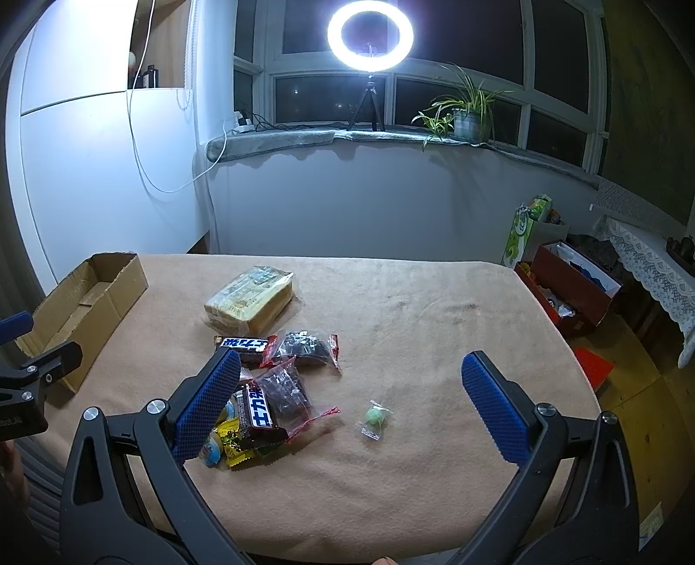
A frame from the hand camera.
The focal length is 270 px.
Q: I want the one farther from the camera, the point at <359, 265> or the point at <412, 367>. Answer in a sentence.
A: From the camera's viewpoint, the farther of the point at <359, 265> and the point at <412, 367> is the point at <359, 265>.
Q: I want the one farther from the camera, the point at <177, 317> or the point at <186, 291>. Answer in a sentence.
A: From the camera's viewpoint, the farther of the point at <177, 317> and the point at <186, 291> is the point at <186, 291>.
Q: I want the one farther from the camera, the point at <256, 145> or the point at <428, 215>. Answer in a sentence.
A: From the camera's viewpoint, the farther of the point at <256, 145> and the point at <428, 215> is the point at <428, 215>.
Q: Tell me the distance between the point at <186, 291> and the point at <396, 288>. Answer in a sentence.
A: Taking depth into account, the point at <186, 291> and the point at <396, 288> are 0.333 m apart.
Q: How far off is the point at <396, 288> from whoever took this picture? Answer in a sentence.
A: The estimated depth of the point at <396, 288> from the camera is 0.400 m.
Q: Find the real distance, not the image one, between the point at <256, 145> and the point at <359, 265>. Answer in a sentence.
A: In the real scene, the point at <256, 145> and the point at <359, 265> are separated by 0.563 m, point to point.
